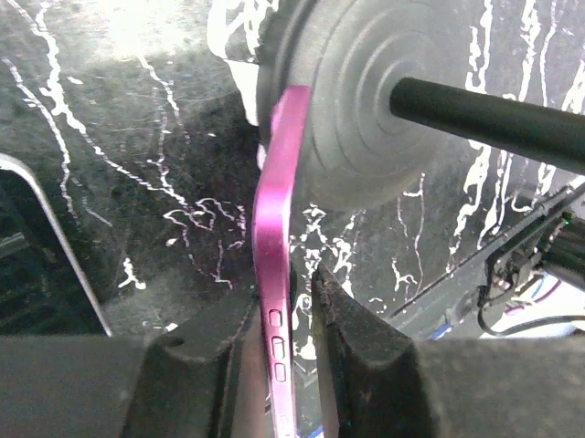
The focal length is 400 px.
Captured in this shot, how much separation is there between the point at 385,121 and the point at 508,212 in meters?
0.215

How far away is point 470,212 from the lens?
28.3 centimetres

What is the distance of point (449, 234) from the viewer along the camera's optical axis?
0.916ft

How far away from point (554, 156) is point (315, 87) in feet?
0.257

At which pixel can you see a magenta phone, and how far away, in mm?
[276,210], 92 mm

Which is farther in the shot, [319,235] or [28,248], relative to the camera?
[319,235]

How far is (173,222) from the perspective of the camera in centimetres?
15.2

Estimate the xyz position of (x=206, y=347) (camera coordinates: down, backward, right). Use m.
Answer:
(0.023, -0.070, -0.015)

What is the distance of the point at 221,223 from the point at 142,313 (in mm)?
49

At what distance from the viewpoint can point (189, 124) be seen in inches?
5.49

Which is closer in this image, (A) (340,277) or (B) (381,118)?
(B) (381,118)

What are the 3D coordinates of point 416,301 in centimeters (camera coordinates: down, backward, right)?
(6.2, -29.5, 9.3)

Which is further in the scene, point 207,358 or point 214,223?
point 214,223

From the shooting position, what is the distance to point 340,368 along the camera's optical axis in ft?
0.257

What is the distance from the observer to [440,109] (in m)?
0.141

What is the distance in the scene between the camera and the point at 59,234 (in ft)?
0.406

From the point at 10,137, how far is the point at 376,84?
0.401ft

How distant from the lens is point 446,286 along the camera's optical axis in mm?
313

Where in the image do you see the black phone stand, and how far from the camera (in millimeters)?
[346,109], 150 millimeters
